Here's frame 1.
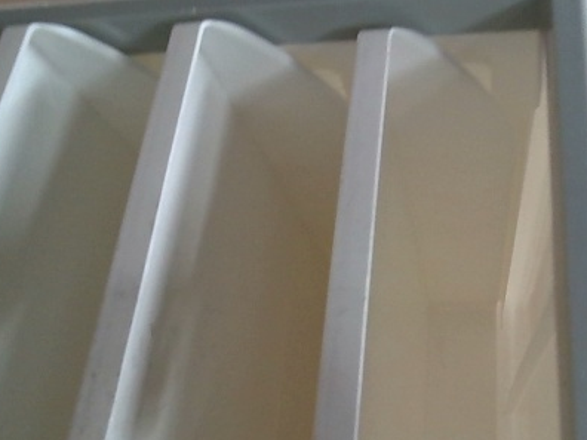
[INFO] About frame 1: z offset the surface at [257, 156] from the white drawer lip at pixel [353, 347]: 11cm
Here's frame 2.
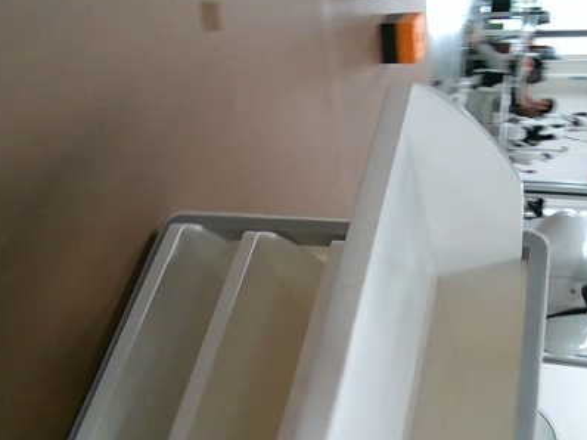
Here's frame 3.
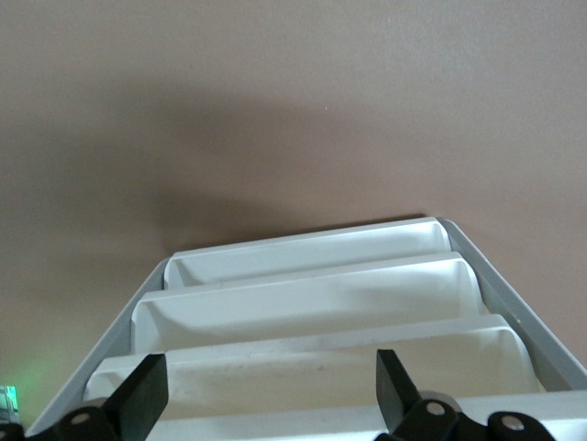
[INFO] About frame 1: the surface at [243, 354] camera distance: 24cm
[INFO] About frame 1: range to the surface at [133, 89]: 26cm
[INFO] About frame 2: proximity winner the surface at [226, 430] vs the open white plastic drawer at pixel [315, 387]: the open white plastic drawer at pixel [315, 387]
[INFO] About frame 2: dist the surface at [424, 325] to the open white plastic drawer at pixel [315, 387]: 16cm
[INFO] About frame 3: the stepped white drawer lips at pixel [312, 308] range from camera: 28cm
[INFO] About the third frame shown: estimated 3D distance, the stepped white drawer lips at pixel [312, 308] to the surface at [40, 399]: 43cm
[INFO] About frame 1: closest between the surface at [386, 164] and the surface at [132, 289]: the surface at [132, 289]
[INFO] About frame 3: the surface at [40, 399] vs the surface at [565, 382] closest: the surface at [565, 382]
